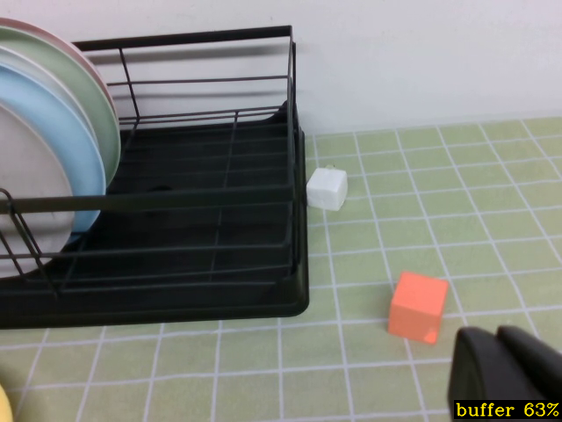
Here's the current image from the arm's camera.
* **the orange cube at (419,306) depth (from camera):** 40.9 cm
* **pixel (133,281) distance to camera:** 49.5 cm
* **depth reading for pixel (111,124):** 50.4 cm
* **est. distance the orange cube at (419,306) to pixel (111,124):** 32.2 cm
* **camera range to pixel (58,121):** 43.8 cm
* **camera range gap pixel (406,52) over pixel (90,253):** 20.2 cm
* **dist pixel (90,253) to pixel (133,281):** 5.3 cm
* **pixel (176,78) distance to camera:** 68.6 cm
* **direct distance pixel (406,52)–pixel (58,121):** 42.4 cm
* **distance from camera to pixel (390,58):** 66.7 cm
